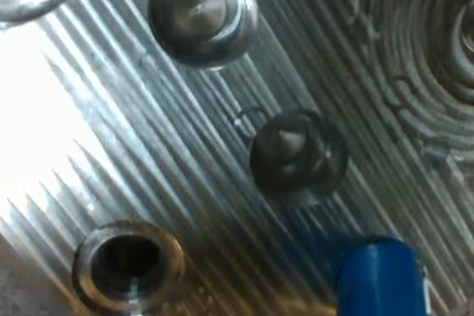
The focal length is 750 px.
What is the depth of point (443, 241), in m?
0.150
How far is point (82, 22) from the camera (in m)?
0.125
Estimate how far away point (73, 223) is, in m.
0.133
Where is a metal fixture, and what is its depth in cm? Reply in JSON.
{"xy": [202, 4], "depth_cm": 12.8}
